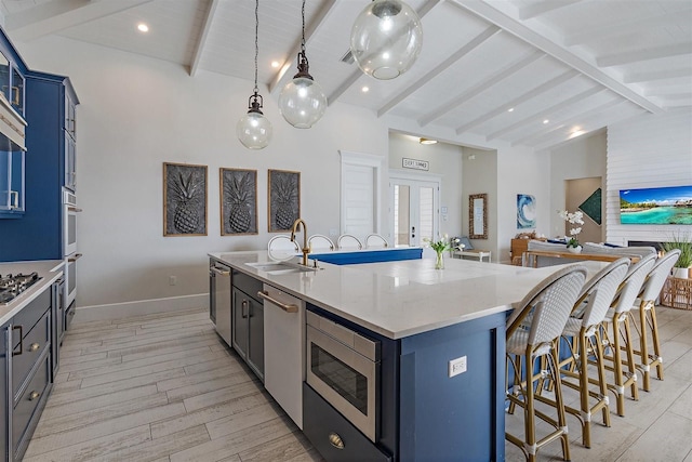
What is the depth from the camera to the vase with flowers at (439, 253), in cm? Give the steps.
Edge pixels: (441, 236), (441, 269)
Physical span across the view ≈ 28.8 cm
Span in pixels = 269 − 236 = 33 px
Focal length ≈ 340 px
Distance = focal length × physical span ÷ span in pixels = 340 × 28.8 ÷ 33 = 296.7 cm
